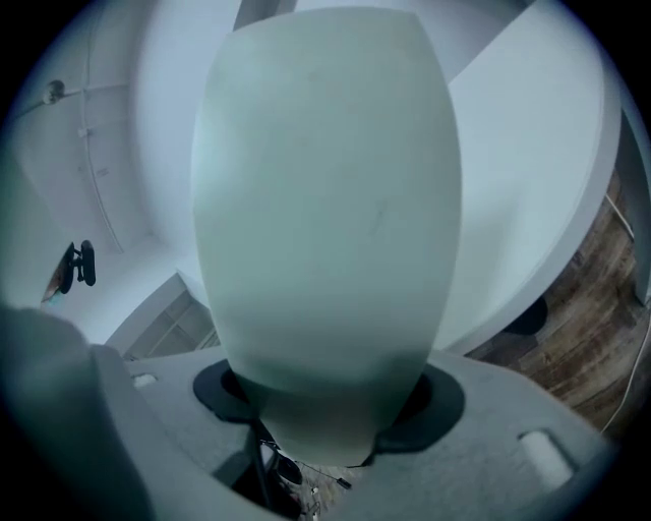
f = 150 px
Please give distance of the surface at (x=240, y=287) from the surface at (x=363, y=120).
=> 2.5 in or so.
As seen in the photo, which lies farther from the camera: the surface at (x=192, y=316) or the surface at (x=273, y=292)?
=> The surface at (x=192, y=316) is farther.
What's the camera depth reading for the surface at (x=269, y=328)?
=> Around 2.0 in.
Tell me the distance from the viewpoint to the surface at (x=244, y=282).
=> Depth: 1.9 in.
Find the distance between the surface at (x=240, y=287) and the camera.
=> About 2.0 in.
What's the spatial distance between the surface at (x=273, y=292) and the surface at (x=192, y=316)?
=> About 137.3 in, straight-line.
